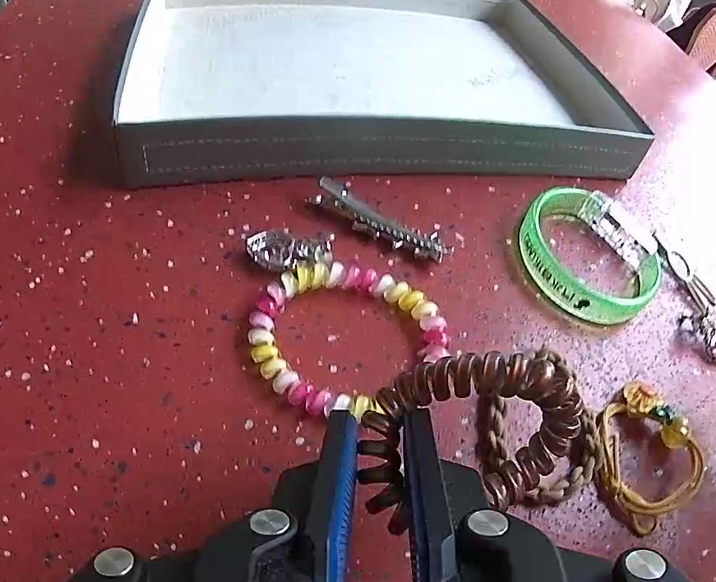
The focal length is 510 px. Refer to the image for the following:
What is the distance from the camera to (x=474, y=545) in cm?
7.4

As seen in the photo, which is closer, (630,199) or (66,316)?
(66,316)

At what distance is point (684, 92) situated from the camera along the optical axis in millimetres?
408

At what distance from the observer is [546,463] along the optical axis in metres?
0.121

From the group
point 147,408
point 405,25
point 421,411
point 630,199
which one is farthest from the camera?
point 405,25

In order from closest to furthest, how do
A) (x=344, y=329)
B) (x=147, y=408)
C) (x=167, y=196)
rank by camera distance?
(x=147, y=408) < (x=344, y=329) < (x=167, y=196)

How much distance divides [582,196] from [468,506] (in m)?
0.201

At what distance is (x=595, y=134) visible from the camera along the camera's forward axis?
0.241 meters

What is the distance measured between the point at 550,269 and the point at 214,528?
0.166m

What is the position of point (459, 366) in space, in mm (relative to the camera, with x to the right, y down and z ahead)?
(25, 19, 126)

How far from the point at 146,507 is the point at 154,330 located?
0.065 metres

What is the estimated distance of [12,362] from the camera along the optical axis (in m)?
0.157

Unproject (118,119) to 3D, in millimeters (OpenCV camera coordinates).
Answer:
(-103, -73, 192)

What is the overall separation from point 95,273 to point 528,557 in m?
0.183

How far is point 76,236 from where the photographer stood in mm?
194

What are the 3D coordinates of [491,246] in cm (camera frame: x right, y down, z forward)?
(6.1, -2.1, 22.6)

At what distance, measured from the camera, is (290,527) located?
77 mm

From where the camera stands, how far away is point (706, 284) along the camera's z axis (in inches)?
9.48

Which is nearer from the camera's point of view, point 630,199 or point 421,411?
point 421,411

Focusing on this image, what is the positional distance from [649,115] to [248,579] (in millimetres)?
426

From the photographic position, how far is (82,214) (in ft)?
0.659

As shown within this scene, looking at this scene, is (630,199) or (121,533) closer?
(121,533)

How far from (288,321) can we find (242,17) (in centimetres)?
25.4
